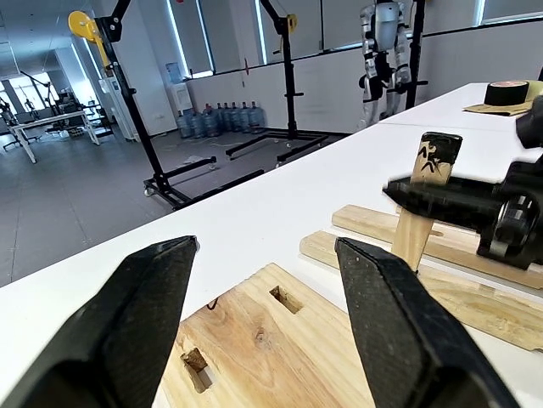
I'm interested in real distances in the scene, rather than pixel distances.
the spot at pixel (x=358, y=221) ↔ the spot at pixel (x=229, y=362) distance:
234 millimetres
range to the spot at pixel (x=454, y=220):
187 millimetres
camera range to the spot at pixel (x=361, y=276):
77 millimetres
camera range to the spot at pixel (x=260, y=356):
189 millimetres
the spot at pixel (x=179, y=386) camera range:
180 millimetres
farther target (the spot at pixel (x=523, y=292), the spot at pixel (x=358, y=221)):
the spot at pixel (x=358, y=221)
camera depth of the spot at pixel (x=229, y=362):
189 millimetres
